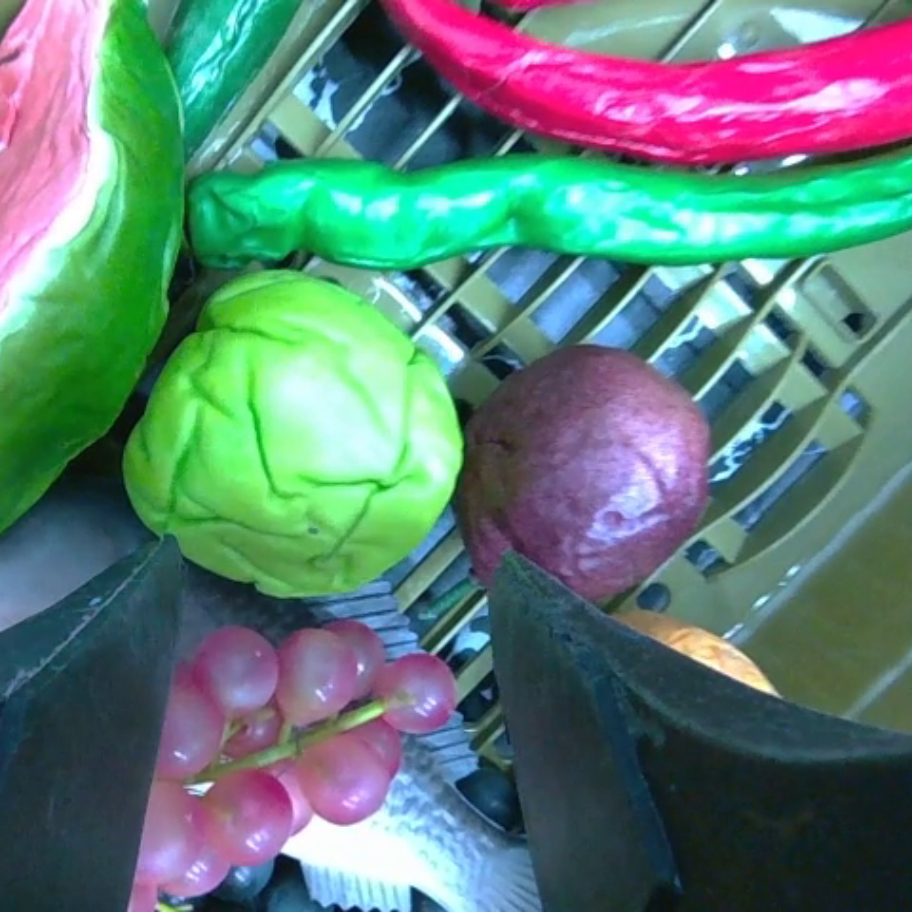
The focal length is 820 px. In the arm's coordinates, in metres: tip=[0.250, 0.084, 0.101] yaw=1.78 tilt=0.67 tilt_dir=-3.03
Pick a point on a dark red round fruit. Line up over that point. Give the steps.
Dark red round fruit: pixel (584, 483)
Spot straight below the gripper: (329, 553)
Offset right in the image ≈ 0.053 m
Offset up in the image ≈ 0.009 m
Image right, in the arm's axes = (cos(yaw), sin(yaw)) = (cos(1.78), sin(1.78)) = (-0.208, 0.978)
Image up, in the arm's axes = (-sin(yaw), cos(yaw)) = (-0.978, -0.208)
Move = offset right × image right + offset up × image up = 0.053 × (-0.208, 0.978) + 0.009 × (-0.978, -0.208) = (-0.020, 0.050) m
Goal = tip + move = (0.250, 0.084) + (-0.020, 0.050) = (0.230, 0.134) m
Length of the move = √((-0.020)² + 0.050²) = 0.054 m
Lined up before the move (within 0.02 m)? 0.054 ≥ 0.02, so no
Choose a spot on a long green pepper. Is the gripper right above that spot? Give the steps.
Long green pepper: pixel (360, 213)
Spot straight below the gripper: (329, 553)
Offset right in the image ≈ 0.009 m
Offset up in the image ≈ 0.066 m
Image right, in the arm's axes = (cos(yaw), sin(yaw)) = (cos(1.78), sin(1.78)) = (-0.208, 0.978)
Image up, in the arm's axes = (-sin(yaw), cos(yaw)) = (-0.978, -0.208)
Move = offset right × image right + offset up × image up = 0.009 × (-0.208, 0.978) + 0.066 × (-0.978, -0.208) = (-0.066, -0.005) m
Goal = tip + move = (0.250, 0.084) + (-0.066, -0.005) = (0.184, 0.079) m
Length of the move = √((-0.066)² + (-0.005)²) = 0.066 m
Lined up (within 0.02 m)? 0.066 ≥ 0.02, so no
